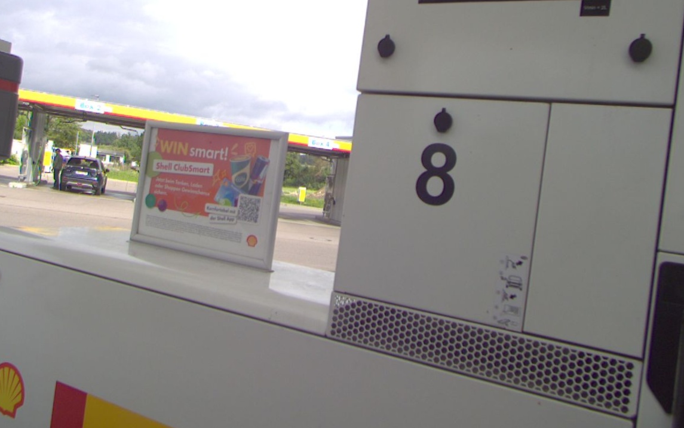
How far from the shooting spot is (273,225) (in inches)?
916

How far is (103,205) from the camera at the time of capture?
2059cm

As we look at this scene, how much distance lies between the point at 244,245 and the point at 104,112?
36.7ft

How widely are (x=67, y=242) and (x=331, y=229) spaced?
14444 mm

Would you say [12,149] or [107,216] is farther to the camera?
[107,216]

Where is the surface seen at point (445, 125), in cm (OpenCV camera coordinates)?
(563, -473, 3294)

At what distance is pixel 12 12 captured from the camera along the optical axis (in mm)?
1882

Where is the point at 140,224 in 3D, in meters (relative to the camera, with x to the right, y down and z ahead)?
(-5.69, 0.30, 16.23)

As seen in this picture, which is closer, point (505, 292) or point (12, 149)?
point (12, 149)

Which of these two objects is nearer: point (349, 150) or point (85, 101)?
point (85, 101)

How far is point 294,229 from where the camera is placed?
22814 mm

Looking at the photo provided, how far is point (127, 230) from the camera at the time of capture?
14806 mm

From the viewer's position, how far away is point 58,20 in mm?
1963

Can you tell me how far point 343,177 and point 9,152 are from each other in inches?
1070

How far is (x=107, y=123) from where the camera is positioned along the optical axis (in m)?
25.5

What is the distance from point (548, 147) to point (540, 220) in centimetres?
414

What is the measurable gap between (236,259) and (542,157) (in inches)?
657

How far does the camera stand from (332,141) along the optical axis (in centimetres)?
2587

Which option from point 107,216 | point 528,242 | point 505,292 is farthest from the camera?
point 528,242

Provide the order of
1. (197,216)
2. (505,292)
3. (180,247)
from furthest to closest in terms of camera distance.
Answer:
(197,216), (180,247), (505,292)

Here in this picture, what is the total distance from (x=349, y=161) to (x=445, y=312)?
19.5m

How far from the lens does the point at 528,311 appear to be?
10966 millimetres

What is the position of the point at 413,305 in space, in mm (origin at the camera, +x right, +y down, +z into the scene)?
(1082, 1346, 9282)
